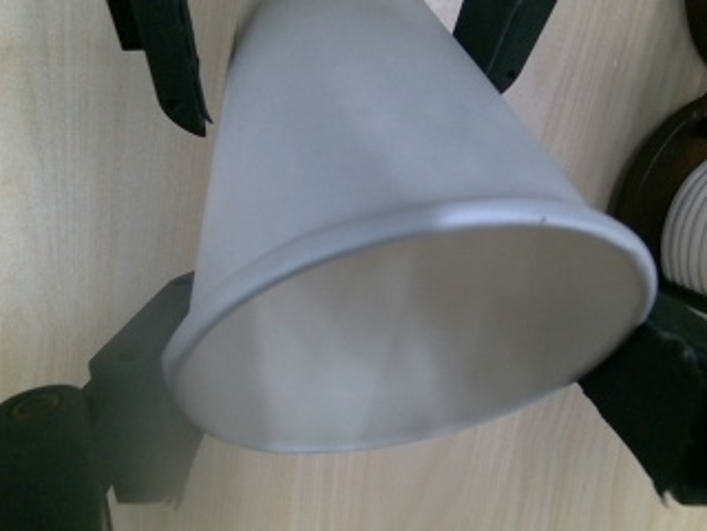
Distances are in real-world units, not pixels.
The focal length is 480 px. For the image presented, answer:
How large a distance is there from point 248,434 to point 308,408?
0.013 meters

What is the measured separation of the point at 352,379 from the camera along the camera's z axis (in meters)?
0.095

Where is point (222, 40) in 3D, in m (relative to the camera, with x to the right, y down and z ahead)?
(-0.046, -0.079, 0.167)

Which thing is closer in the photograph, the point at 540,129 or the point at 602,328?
the point at 602,328

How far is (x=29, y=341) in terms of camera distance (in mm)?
184

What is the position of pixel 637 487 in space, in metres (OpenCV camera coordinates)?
(0.143, 0.112, 0.239)

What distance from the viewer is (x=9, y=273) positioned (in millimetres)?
177

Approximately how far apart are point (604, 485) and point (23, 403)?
0.847 feet

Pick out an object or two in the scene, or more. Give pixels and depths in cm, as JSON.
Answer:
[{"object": "cup", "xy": [374, 222], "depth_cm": 4.8}]

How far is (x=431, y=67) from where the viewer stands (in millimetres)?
70

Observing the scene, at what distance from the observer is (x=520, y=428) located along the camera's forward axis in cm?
22.2

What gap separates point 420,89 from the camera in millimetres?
65

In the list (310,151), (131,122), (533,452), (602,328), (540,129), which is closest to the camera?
(310,151)

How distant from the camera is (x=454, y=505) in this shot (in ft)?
0.749

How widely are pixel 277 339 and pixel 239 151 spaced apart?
0.037 m

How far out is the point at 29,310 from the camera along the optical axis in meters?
0.181

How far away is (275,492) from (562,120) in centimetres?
20.0

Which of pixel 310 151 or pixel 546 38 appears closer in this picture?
pixel 310 151
